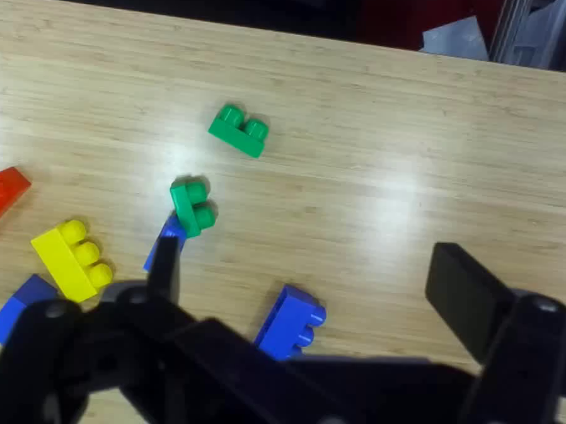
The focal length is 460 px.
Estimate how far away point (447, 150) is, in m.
0.529
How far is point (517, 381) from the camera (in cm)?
8.3
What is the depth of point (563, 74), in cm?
50.4
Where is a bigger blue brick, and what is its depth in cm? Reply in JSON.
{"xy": [287, 324], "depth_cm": 55.6}
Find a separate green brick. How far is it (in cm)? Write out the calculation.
Position in the image: (239, 131)
Opposite edges: (216, 116), (264, 143)
Size in the image = sqrt((264 - 216)**2 + (143 - 116)**2) = 55 px
Real size ~ 6.1 cm
Distance from the camera = focal length * real size / size in the image = 460 * 6.1 / 55 = 51.0 cm
